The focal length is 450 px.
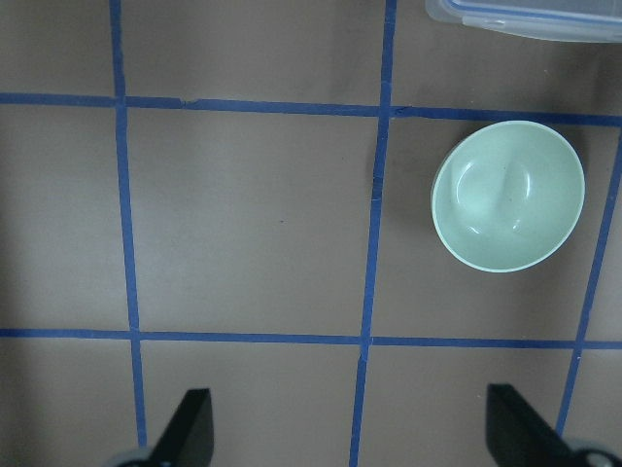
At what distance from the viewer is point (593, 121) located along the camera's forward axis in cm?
43.4

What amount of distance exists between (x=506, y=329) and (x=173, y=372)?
36.5 cm

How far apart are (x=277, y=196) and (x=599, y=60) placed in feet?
1.073

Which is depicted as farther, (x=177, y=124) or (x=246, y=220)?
(x=246, y=220)

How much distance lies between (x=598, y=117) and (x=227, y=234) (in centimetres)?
37.8

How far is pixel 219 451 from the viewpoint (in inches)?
20.58

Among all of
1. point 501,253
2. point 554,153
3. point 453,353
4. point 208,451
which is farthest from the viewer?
point 453,353

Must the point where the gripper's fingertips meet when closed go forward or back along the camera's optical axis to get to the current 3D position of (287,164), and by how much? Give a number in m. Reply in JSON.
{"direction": "forward", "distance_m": 0.276}

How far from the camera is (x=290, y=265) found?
0.464 meters

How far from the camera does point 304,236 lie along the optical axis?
0.456 meters

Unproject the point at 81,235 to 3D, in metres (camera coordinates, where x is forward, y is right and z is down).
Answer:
(0.448, -0.230, 0.002)

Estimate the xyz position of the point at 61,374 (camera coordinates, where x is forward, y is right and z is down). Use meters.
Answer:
(0.490, -0.273, 0.153)

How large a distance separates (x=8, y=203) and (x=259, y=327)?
275 millimetres

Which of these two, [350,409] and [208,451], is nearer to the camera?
[208,451]

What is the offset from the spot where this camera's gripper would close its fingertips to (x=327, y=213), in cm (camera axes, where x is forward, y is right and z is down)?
(29.0, 0.2, -7.8)

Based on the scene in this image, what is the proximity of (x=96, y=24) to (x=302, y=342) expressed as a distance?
1.192ft

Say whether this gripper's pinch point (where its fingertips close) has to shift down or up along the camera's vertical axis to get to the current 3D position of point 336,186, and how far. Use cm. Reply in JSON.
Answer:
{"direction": "up", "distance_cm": 10.4}

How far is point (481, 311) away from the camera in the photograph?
48.4cm

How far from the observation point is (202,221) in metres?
0.448

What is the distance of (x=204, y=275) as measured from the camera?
46.4cm

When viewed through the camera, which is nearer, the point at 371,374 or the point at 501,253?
the point at 501,253

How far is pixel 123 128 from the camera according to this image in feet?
1.382

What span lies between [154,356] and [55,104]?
10.60 inches

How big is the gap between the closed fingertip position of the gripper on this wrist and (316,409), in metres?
0.378

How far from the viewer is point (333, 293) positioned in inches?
18.63

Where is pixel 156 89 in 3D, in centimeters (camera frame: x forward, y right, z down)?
(41.3, -14.3, -13.1)

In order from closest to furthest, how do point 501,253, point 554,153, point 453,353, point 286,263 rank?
point 554,153 < point 501,253 < point 286,263 < point 453,353
